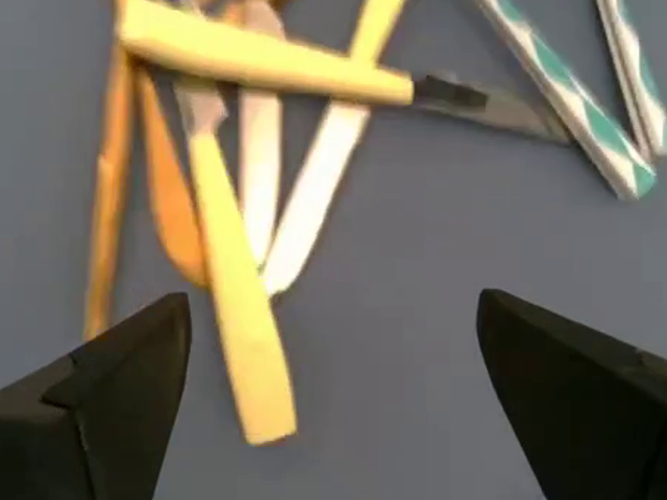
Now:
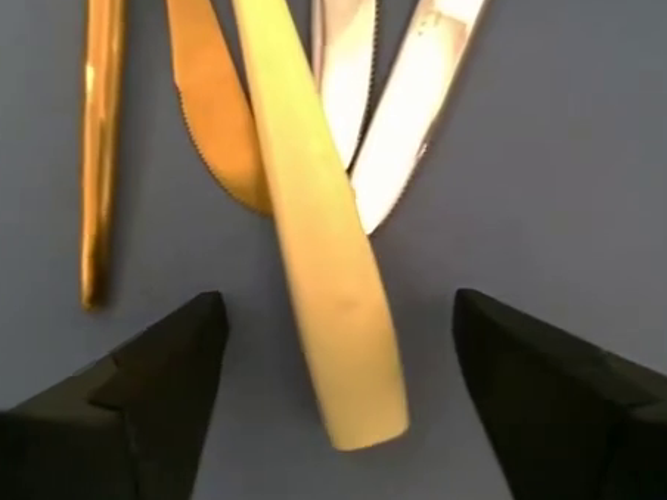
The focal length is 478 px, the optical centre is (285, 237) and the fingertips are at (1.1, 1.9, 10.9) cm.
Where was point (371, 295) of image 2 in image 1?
[271, 343]
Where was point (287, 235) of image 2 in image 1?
[220, 302]
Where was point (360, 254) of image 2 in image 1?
[265, 316]
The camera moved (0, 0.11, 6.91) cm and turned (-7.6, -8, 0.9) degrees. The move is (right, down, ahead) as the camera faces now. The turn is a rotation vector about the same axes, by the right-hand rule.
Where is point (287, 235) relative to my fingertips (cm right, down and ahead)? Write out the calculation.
Same point in image 1: (220, 302)
Lens distortion: small
Corrected for the turn = (220, 302) rotated by (7.6, 8, -0.9) degrees = (288, 238)
Parallax in y = 238 - 235 = 3 px, too small to triangulate
Estimated depth ≈ 9.4 cm
Right of the camera = (x - centre x) × depth / focal length = (287 - 285) × 9.4 / 478 = 0.0 cm
Down from the camera = (y - centre y) × depth / focal length = (235 - 237) × 9.4 / 478 = 0.0 cm
From the fingertips = (right, down, depth) - fingertips = (0.0, 0.0, 9.4) - (1.1, 1.9, 10.9) = (-1.1, -1.9, -1.5) cm
Between the fingers? no
